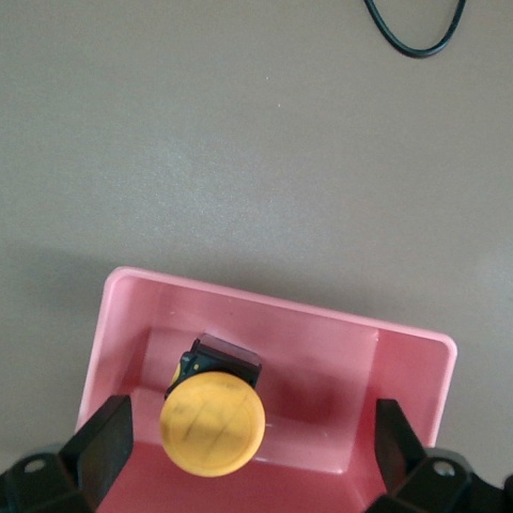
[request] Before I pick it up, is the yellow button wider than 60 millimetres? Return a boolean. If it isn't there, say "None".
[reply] False
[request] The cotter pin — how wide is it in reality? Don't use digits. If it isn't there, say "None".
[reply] None
